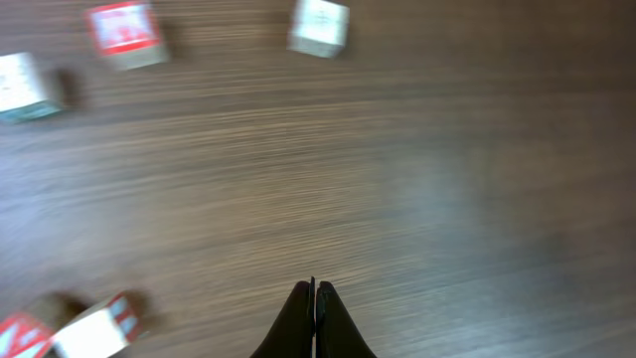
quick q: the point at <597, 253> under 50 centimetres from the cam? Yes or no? Yes.
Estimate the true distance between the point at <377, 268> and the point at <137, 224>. 19.4 centimetres.
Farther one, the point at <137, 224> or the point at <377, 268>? The point at <377, 268>.
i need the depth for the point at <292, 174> 26.0 centimetres.
